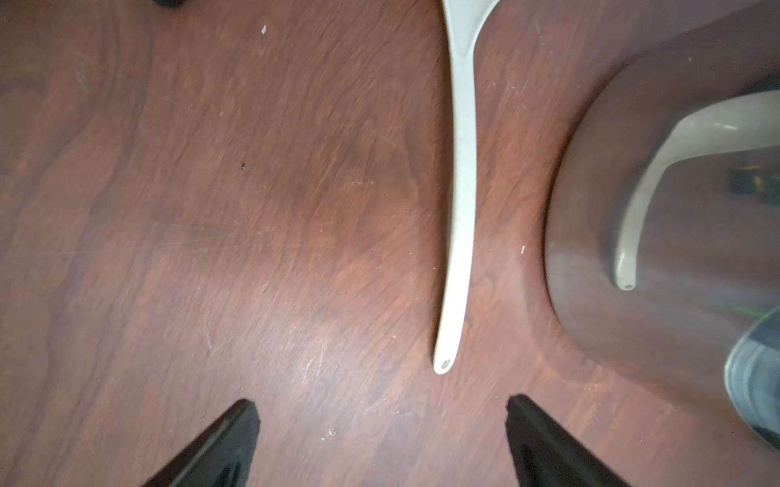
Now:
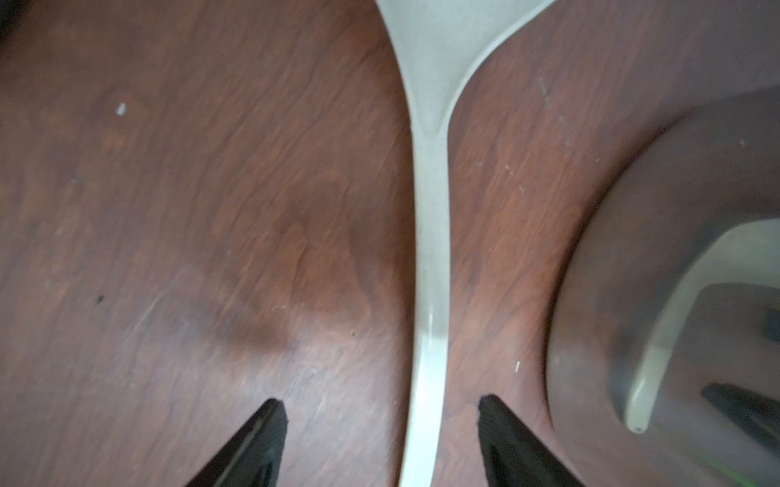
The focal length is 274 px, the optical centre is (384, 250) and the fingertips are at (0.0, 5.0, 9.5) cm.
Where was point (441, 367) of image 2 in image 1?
[470, 239]
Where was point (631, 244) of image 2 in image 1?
[609, 147]
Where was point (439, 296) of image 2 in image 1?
[470, 179]
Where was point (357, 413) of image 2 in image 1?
[407, 274]
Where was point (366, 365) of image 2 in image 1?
[414, 235]
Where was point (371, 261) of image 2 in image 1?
[418, 153]
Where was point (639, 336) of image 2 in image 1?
[618, 213]
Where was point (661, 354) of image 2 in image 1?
[637, 223]
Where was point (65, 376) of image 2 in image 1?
[218, 220]
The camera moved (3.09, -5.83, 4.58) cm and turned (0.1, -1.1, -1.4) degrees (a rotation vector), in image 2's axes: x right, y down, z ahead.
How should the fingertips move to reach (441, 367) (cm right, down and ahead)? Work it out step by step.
Same point in image 1: (470, 239)
Lens distortion: small
Corrected for the turn = (470, 239) rotated by (-0.1, 1.1, 1.4) degrees = (476, 242)
Parallax in y = 242 − 367 = -125 px
Pixels from centre = 242 − 250 = -8 px
Depth = (focal length × move down − pixels from centre × move ahead) ÷ parallax = (274 × (-5.83) − (-8) × 4.58) ÷ (-125) = (-1597.42 − (-36.64)) ÷ (-125) = -1560.78 ÷ (-125) = 12.5 cm
Right of the camera ≈ 2.6 cm
Down from the camera ≈ 5.0 cm
Offset = (right, down, depth) − fingertips = (2.6, 5.0, 12.5) − (0.0, 5.0, 9.5) = (2.6, 0.0, 3.0) cm
Between the fingers? no
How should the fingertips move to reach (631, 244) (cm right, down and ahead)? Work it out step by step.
Same point in image 1: (609, 147)
Lens distortion: small, but non-square pixels can throw off triangulation
Estimated depth ≈ 12.1 cm
Right of the camera = (x − centre x) × depth ÷ focal length = (631 − 384) × 12.1 ÷ 274 = 10.9 cm
Down from the camera = (y − centre y) × depth ÷ focal length = (244 − 250) × 12.1 ÷ 274 = -0.3 cm
Offset = (right, down, depth) − fingertips = (10.9, -0.3, 12.1) − (0.0, 5.0, 9.5) = (10.9, -5.3, 2.6) cm
Between the fingers? no
